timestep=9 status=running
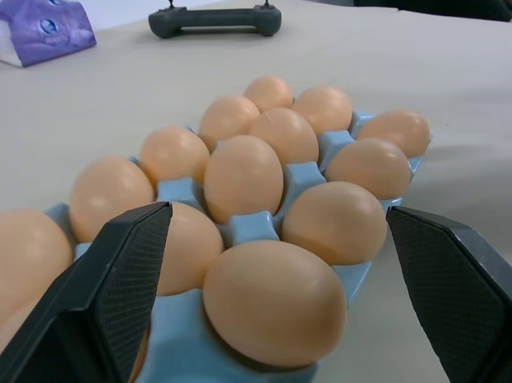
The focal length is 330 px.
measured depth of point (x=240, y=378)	4.0 inches.
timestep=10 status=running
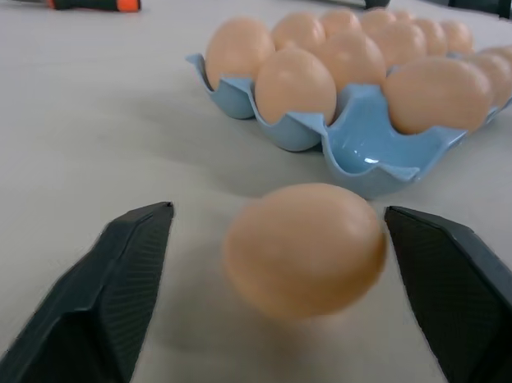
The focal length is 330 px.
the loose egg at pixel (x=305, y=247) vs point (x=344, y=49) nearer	The loose egg at pixel (x=305, y=247).
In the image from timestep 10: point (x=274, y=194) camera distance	3.6 inches.
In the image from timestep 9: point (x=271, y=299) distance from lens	3.9 inches.
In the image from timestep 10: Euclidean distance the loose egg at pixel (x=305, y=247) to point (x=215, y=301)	1.5 inches.
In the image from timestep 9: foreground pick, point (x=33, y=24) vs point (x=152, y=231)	Point (x=152, y=231).
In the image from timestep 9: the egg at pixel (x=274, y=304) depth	3.8 inches.
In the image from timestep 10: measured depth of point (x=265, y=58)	6.9 inches.
